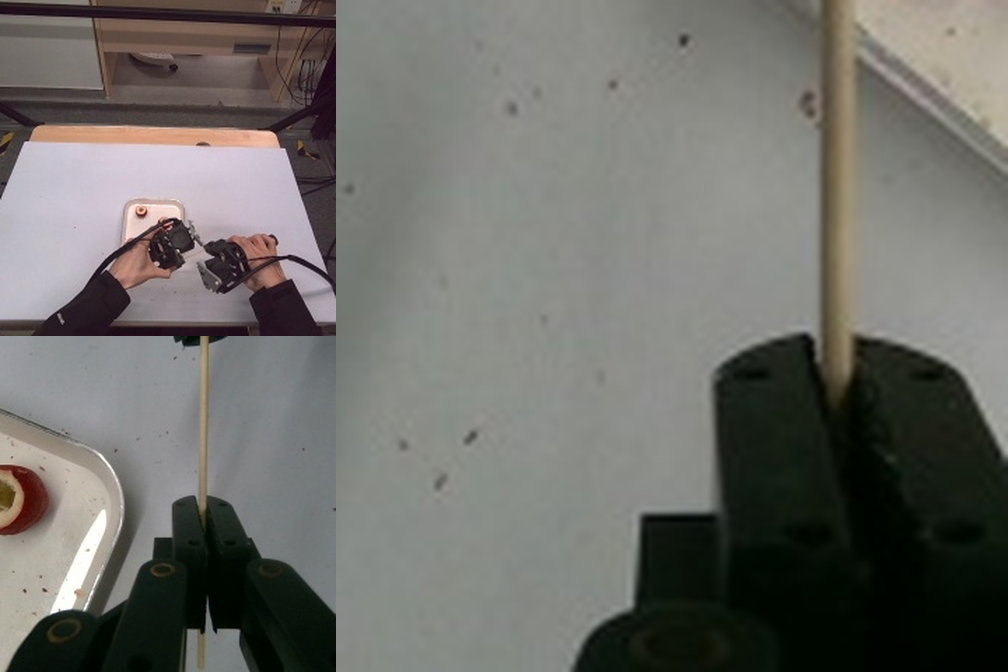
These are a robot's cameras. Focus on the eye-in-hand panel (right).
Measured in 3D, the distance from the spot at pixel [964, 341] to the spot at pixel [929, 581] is 145 mm.
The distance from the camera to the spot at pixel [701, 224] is 168 mm.
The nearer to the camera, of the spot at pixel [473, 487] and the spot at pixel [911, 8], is the spot at pixel [473, 487].
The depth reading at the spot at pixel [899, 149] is 192 mm.
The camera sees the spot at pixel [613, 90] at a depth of 153 mm.
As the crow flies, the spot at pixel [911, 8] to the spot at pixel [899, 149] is 21 mm.
